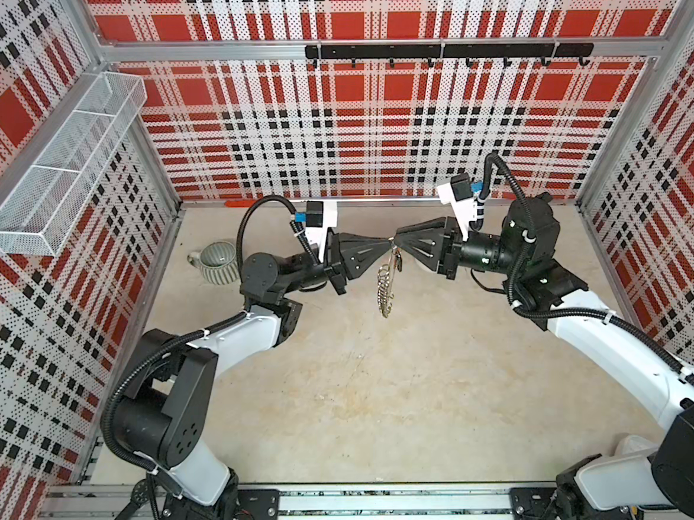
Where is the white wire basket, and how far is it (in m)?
(113, 104), 0.919 m
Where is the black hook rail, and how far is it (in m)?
(391, 54), 0.910 m
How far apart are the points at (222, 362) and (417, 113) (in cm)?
78.9
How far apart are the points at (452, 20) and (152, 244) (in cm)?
94.0
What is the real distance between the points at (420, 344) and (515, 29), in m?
0.705
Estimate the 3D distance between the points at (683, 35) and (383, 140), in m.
0.673
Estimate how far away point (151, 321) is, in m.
1.011
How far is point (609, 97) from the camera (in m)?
1.039
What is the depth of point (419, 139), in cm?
115.5
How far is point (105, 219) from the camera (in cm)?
97.4
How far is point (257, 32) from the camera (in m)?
0.915
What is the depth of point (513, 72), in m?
0.993
